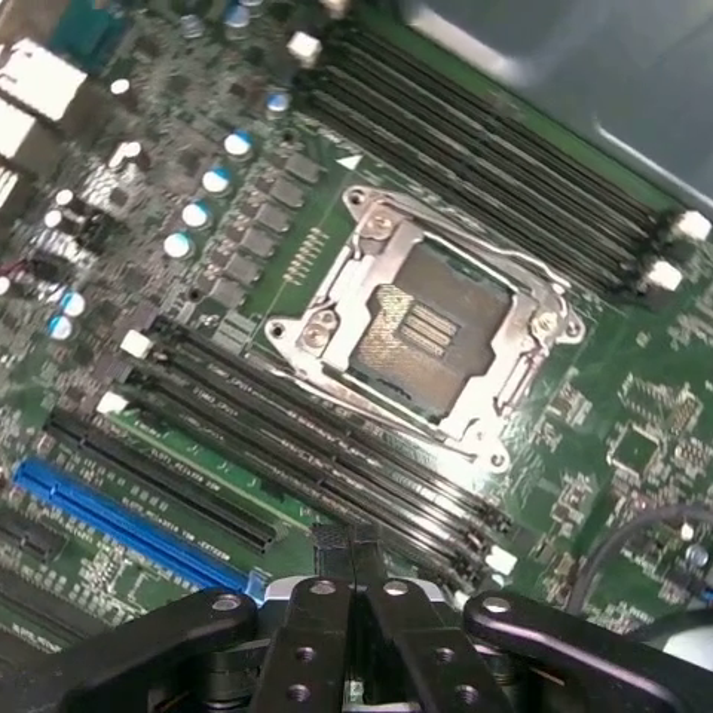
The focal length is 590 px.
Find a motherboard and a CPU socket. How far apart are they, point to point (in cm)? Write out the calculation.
Motherboard: pixel (321, 282), depth: about 21.2 cm
CPU socket: pixel (431, 326), depth: about 21.4 cm
Gap in the image plane: about 4.3 cm
Depth gap = 21.4 - 21.2 = 0.2 cm
Distance = sqrt(gap in the image plane^2 + depth gap^2) = sqrt(4.3^2 + 0.2^2) = 4.3 cm
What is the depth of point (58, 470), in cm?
20.9
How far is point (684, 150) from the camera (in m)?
0.20
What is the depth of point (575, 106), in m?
0.21
